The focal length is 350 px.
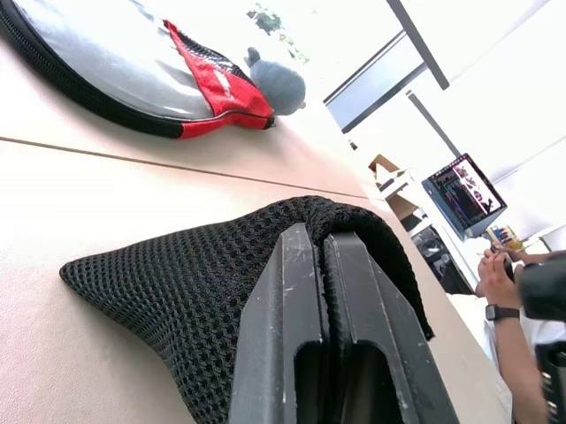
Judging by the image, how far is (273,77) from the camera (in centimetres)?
44.6

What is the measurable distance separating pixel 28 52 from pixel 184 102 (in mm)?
116

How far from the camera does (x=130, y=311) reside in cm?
11.8

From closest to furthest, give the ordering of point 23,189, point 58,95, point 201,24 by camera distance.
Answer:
point 23,189 < point 58,95 < point 201,24

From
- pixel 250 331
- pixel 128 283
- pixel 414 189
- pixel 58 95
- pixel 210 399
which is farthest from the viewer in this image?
pixel 414 189

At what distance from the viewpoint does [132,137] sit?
0.813ft

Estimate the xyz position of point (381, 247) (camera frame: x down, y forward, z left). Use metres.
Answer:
(0.009, 0.092, -0.026)

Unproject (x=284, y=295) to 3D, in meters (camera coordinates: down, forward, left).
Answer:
(0.014, 0.060, 0.000)

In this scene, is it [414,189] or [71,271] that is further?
[414,189]

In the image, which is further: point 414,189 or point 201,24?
point 414,189

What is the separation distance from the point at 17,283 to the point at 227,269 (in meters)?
0.098

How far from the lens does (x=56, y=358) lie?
13.3 centimetres

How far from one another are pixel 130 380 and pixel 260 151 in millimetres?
285

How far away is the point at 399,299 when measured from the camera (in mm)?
63

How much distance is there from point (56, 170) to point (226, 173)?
0.144m

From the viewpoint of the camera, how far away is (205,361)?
0.297 feet

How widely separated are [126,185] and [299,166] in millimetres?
267

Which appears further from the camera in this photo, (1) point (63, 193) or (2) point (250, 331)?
(1) point (63, 193)

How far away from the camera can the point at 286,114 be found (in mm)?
480

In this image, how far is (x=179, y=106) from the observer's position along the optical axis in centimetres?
29.7

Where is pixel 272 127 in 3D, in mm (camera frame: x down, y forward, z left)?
(-115, 467, 13)

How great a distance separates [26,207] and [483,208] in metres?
1.132

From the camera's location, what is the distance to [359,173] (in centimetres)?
67.8
